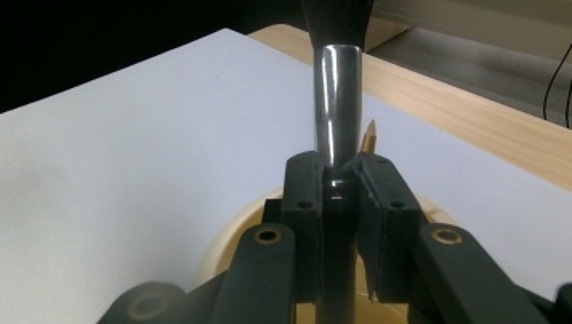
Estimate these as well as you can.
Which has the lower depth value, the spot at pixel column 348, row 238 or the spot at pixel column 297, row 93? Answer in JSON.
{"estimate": "spot at pixel column 348, row 238"}
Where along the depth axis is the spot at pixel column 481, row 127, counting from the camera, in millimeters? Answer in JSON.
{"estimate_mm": 328}
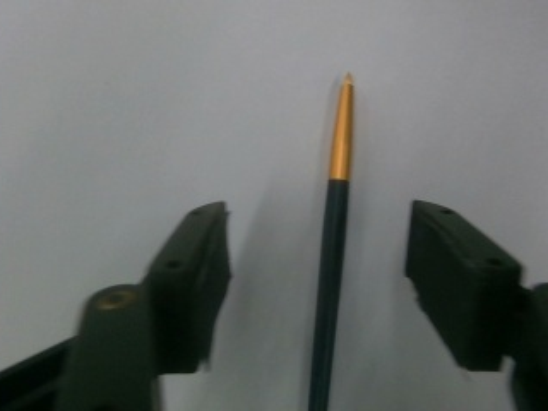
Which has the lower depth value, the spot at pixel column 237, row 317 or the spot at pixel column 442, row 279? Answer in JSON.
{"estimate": "spot at pixel column 442, row 279"}
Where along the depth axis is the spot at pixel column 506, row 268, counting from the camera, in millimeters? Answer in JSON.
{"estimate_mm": 68}
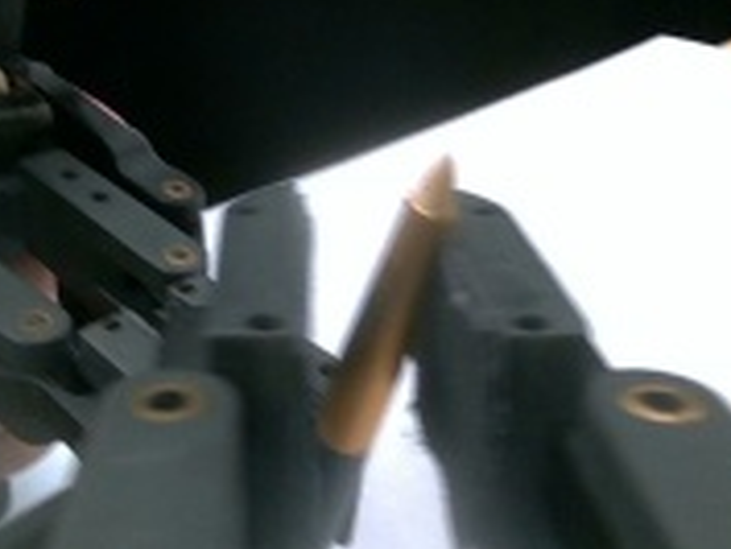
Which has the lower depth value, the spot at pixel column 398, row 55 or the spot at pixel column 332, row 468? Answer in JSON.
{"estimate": "spot at pixel column 332, row 468"}
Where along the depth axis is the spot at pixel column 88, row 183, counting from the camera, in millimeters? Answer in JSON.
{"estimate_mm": 166}
